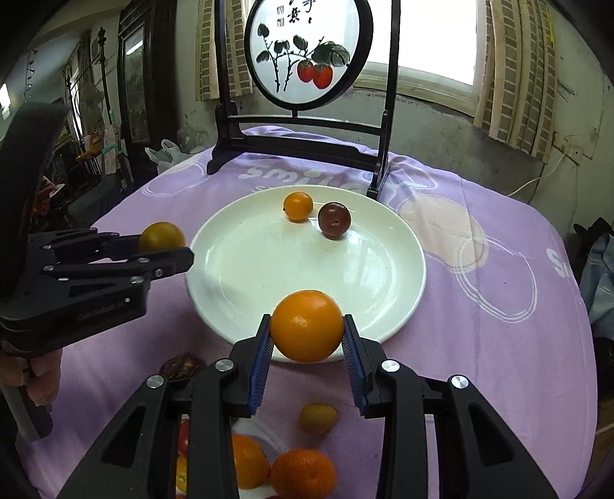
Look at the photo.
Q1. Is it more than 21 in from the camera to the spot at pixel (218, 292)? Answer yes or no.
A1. No

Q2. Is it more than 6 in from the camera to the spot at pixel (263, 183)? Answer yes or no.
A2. Yes

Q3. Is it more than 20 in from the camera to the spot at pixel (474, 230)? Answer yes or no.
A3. No

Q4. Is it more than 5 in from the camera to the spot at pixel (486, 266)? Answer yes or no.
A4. Yes

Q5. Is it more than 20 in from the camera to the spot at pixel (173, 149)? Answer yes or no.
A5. Yes

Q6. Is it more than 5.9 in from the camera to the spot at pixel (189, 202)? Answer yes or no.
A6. Yes

